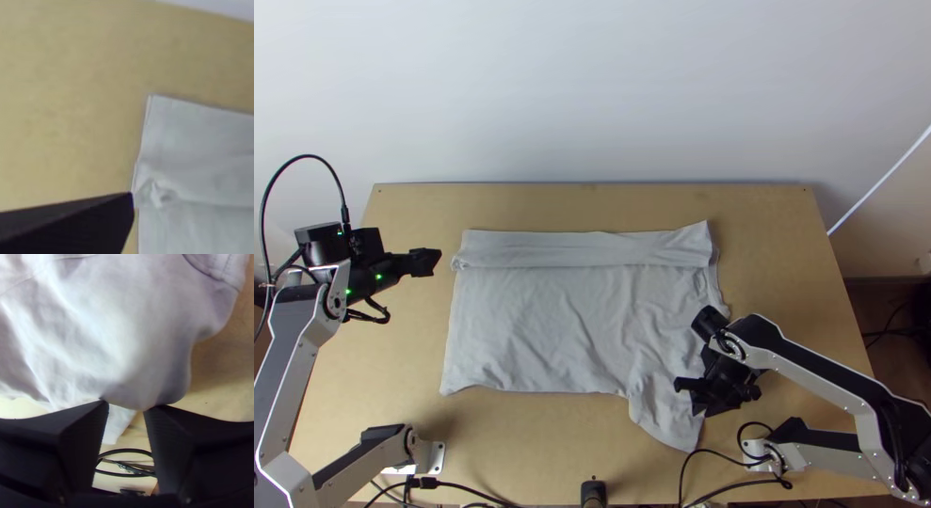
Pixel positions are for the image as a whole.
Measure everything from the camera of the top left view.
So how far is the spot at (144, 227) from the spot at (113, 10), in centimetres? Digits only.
26.5
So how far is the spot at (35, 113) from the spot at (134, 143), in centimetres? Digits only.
10.2
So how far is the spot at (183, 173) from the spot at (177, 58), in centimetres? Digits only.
14.1
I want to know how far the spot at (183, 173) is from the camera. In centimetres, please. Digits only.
32.3
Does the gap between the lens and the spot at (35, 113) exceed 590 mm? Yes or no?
No
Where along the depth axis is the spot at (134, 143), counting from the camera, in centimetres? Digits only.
33.6
